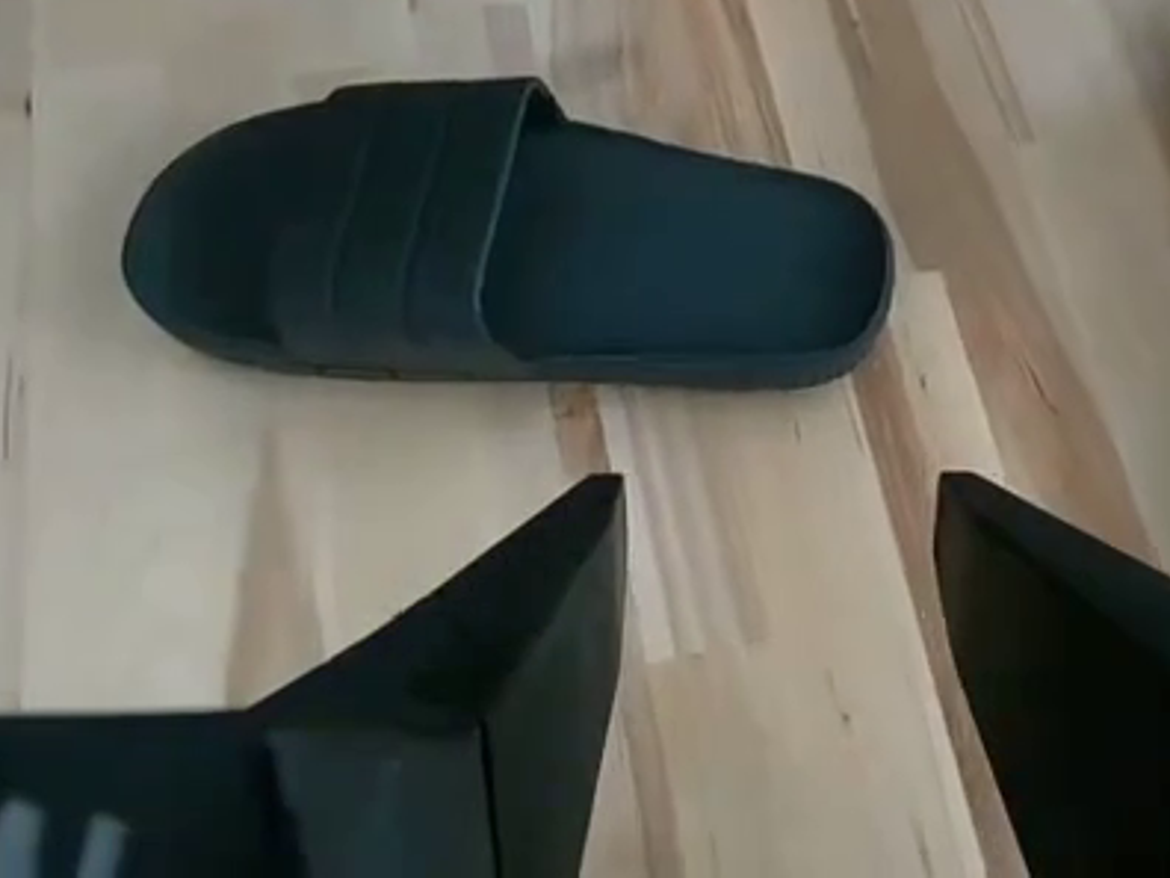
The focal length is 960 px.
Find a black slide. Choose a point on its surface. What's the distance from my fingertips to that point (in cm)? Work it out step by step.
Where the fingertips would meet: at (792, 512), depth ≈ 10.9 cm
Black slide: at (400, 232), depth ≈ 27.1 cm
Forward = object depth - fingertip depth = 27.1 - 10.9 = 16.2 cm
Right of the fingertips ≈ -9.6 cm
Down from the fingertips ≈ -5.2 cm
Total distance = √(forward² + right² + down²) = √(16.2² + (-9.6)² + (-5.2)²) = 19.5 cm
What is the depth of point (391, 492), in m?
0.302
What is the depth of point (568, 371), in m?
0.301
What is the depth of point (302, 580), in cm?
28.9
